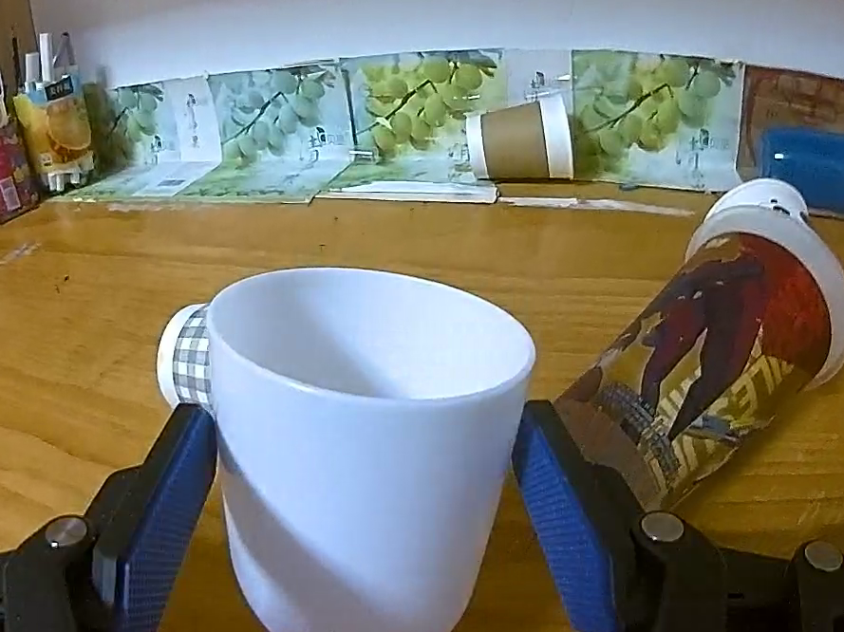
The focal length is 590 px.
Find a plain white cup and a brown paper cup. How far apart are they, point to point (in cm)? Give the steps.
Plain white cup: at (338, 543), depth ≈ 9.8 cm
Brown paper cup: at (523, 140), depth ≈ 43.8 cm
Gap across the image ≈ 19.2 cm
Depth gap = 43.8 - 9.8 = 34.0 cm
Total distance = √(gap across the image² + depth gap²) = √(19.2² + 34.0²) = 39.0 cm
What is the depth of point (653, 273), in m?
0.32
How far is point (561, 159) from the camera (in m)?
0.43
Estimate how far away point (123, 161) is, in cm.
66.8
